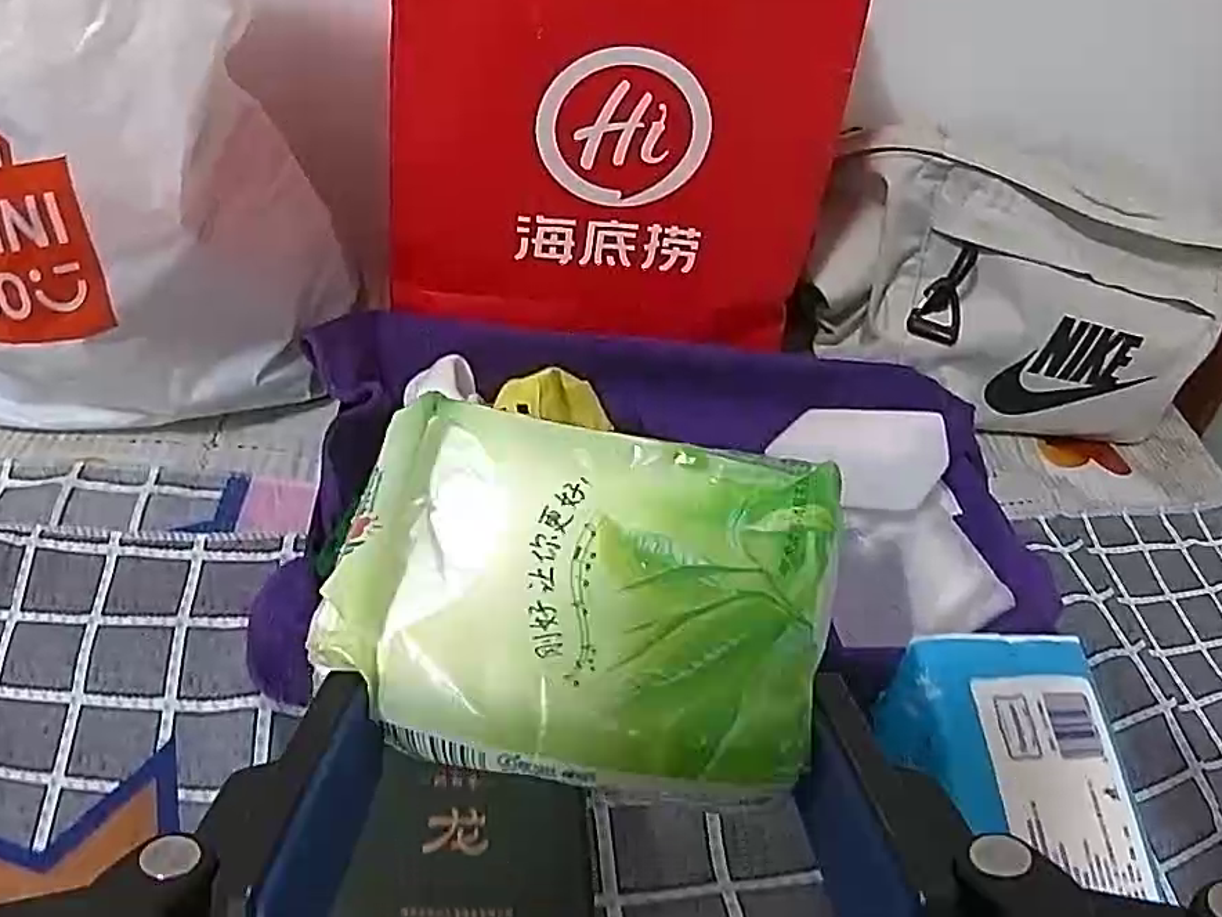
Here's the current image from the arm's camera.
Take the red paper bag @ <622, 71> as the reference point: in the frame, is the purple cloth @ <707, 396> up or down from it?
down
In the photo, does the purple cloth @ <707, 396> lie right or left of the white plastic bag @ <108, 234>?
right
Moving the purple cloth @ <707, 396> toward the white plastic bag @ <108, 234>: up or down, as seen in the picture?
up
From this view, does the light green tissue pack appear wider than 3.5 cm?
yes
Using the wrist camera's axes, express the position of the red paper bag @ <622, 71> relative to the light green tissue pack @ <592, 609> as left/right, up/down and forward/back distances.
right: 1.8 cm / up: 20.8 cm / forward: 25.5 cm
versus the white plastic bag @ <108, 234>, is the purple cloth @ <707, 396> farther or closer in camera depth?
farther
